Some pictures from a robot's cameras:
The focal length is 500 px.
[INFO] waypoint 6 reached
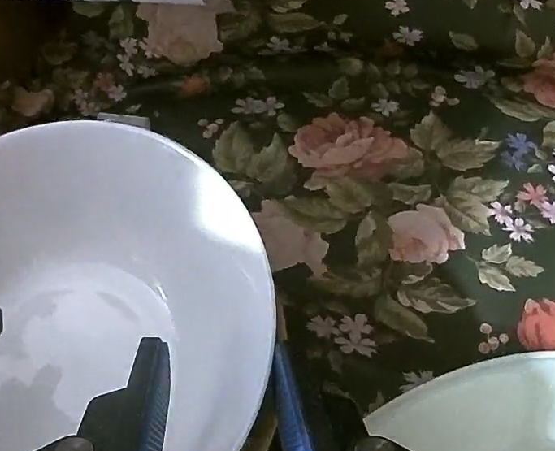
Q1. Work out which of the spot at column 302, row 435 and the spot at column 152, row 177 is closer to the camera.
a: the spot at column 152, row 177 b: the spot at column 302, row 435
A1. b

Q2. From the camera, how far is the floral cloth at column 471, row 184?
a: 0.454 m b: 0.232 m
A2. b

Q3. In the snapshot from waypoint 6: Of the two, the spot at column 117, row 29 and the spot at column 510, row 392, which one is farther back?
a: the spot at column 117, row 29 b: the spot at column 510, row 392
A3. a

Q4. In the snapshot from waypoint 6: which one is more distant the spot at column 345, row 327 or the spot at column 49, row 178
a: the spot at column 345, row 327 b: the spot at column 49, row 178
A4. a

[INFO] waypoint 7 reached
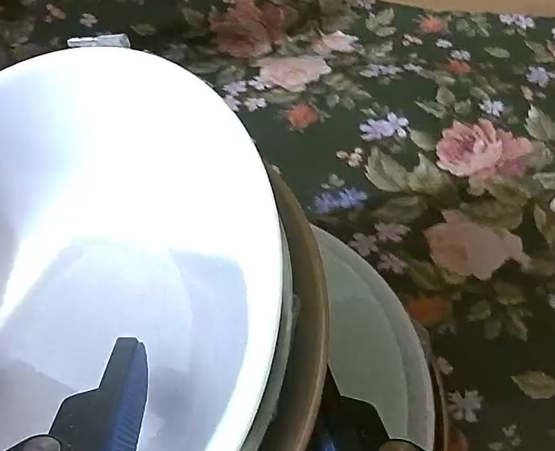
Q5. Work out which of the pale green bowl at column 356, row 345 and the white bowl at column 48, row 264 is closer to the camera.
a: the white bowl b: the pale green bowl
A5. a

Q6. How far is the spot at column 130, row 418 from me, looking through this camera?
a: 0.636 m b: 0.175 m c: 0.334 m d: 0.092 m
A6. d

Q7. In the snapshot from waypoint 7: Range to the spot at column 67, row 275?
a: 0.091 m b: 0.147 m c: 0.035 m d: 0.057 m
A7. b

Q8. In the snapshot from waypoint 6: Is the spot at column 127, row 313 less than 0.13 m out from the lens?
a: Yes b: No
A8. b

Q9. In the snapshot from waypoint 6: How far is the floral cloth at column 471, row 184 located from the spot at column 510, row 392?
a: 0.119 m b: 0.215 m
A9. a

